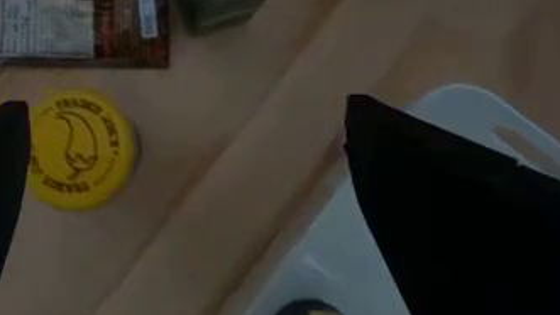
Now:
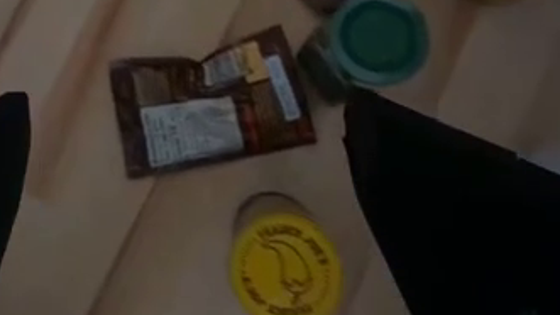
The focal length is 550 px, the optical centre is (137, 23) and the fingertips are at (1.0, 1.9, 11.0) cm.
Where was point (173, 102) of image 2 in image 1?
out of view
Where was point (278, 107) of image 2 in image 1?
[136, 21]
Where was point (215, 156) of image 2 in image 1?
[64, 59]
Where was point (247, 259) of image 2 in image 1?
[37, 127]
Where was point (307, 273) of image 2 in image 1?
[94, 151]
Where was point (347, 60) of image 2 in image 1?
out of view
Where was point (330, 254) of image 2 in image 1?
[123, 137]
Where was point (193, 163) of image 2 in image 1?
[40, 61]
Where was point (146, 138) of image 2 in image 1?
out of view
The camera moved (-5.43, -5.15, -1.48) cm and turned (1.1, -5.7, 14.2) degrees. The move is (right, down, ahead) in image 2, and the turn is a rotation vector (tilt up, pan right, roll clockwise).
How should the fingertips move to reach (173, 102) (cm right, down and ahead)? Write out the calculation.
Same point in image 1: out of view, so can't triangulate
Estimated depth ≈ 35.4 cm
Right of the camera = (x − centre x) × depth ÷ focal length = (173 − 137) × 35.4 ÷ 550 = 2.3 cm
Down from the camera = (y − centre y) × depth ÷ focal length = (102 − 23) × 35.4 ÷ 550 = 5.1 cm
From the fingertips = (right, down, depth) − fingertips = (2.3, 5.1, 35.4) − (1.0, 1.9, 11.0) = (1.3, 3.2, 24.4) cm
If I closed now, would that point be between the fingertips? no
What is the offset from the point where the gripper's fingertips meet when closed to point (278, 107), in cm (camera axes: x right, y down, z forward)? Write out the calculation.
Same point in image 1: (136, 21)
Lens distortion: small
Corrected for the turn = (136, 21) rotated by (-1.1, 5.7, -14.2) degrees = (191, 25)
Disparity in x = 191 − 278 = -87 px
Pixels from centre = 191 − 137 = 54 px
Depth = (focal length × move right − pixels from centre × move ahead) ÷ disparity = (550 × (-5.43) − 54 × (-1.48)) ÷ (-87) = (-2986.5 − (-79.92)) ÷ (-87) = -2906.58 ÷ (-87) = 33.4 cm
Right of the camera = (x − centre x) × depth ÷ focal length = (278 − 137) × 33.4 ÷ 550 = 8.6 cm
Down from the camera = (y − centre y) × depth ÷ focal length = (107 − 23) × 33.4 ÷ 550 = 5.1 cm
From the fingertips = (right, down, depth) − fingertips = (8.6, 5.1, 33.4) − (1.0, 1.9, 11.0) = (7.6, 3.2, 22.4) cm
If I closed now, would that point be between the fingertips? no
